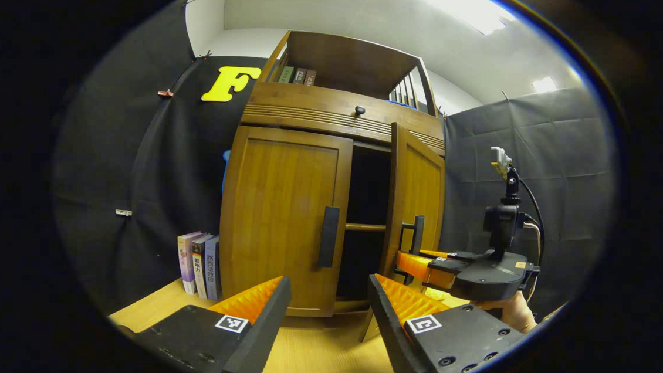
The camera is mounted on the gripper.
Of the two, the point at (298,279) and the point at (217,217), which one is farther back? Answer in a sentence.

Between the point at (298,279) and the point at (217,217), the greater distance from the camera belongs to the point at (217,217).

The point at (296,155) — depth? Answer in a sentence.

Looking through the camera, the point at (296,155) is about 42.0 cm away.

Give an estimate of the distance between the point at (217,217) and the point at (261,98). Answer in a sentence.

The straight-line distance between the point at (217,217) and the point at (261,98) is 65.8 cm.

Give the 3D distance separating the point at (308,199) and the point at (296,155). Answer in a sentence.

The distance separating the point at (308,199) and the point at (296,155) is roughly 11.8 cm.

How far away from the viewer does the point at (308,199) sit? Answer in a sentence.

The camera's distance to the point at (308,199) comes out to 41.8 cm.

Need depth of the point at (261,98) from the camera. Tell me briefly.

The depth at the point at (261,98) is 41.6 cm.

